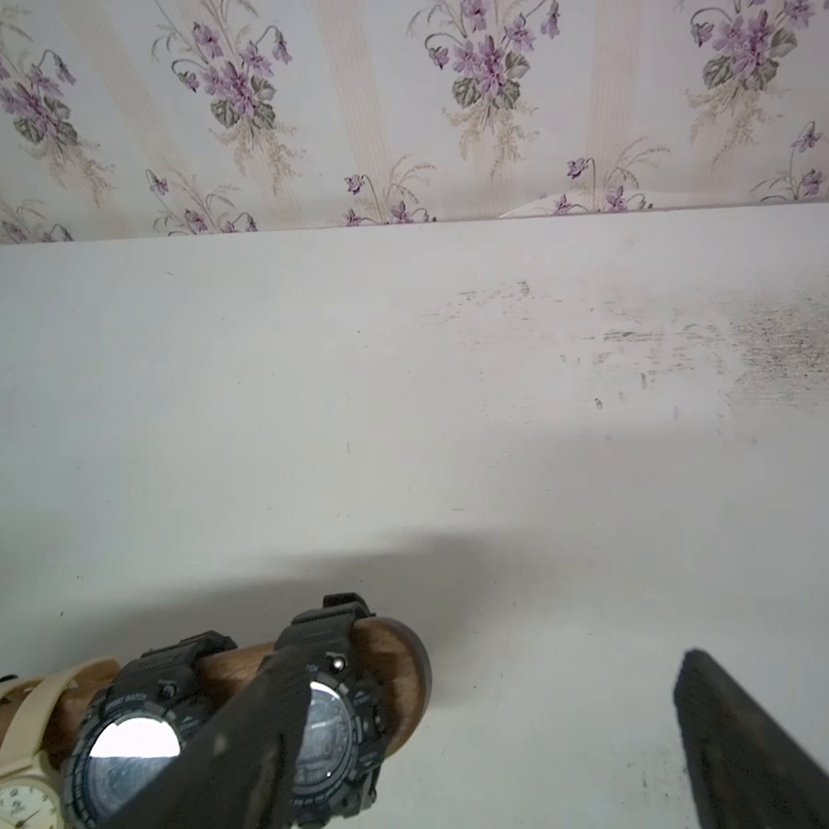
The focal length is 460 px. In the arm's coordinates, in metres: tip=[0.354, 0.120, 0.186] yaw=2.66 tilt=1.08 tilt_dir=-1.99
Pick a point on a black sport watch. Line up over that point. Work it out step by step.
Black sport watch: at (149, 712)
Spot straight below the gripper: (521, 730)
Gap right in the picture: about -0.134 m
Gap up in the picture: about 0.000 m
Picture right, in the arm's axes = (cos(yaw), sin(yaw)) = (cos(2.66), sin(2.66)) = (-0.886, 0.463)
Picture up, in the arm's axes = (-sin(yaw), cos(yaw)) = (-0.463, -0.886)
Move = gap right * picture right + gap up * picture up = -0.134 * (-0.886, 0.463) + 0.000 * (-0.463, -0.886) = (0.119, -0.062) m
Goal = tip + move = (0.354, 0.120) + (0.119, -0.062) = (0.473, 0.058) m
Length of the move = sqrt(0.119^2 + (-0.062)^2) = 0.134 m
Lined up before the move (within 0.02 m)? 0.134 >= 0.02, so no
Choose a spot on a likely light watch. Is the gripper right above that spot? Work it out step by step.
Likely light watch: at (20, 787)
Spot straight below the gripper: (521, 730)
Gap right in the picture: about -0.181 m
Gap up in the picture: about -0.022 m
Picture right, in the arm's axes = (cos(yaw), sin(yaw)) = (cos(2.66), sin(2.66)) = (-0.886, 0.463)
Picture up, in the arm's axes = (-sin(yaw), cos(yaw)) = (-0.463, -0.886)
Move = gap right * picture right + gap up * picture up = -0.181 * (-0.886, 0.463) + (-0.022) * (-0.463, -0.886) = (0.171, -0.064) m
Goal = tip + move = (0.354, 0.120) + (0.171, -0.064) = (0.525, 0.056) m
Length of the move = sqrt(0.171^2 + (-0.064)^2) = 0.183 m
Lined up (within 0.02 m)? 0.183 >= 0.02, so no
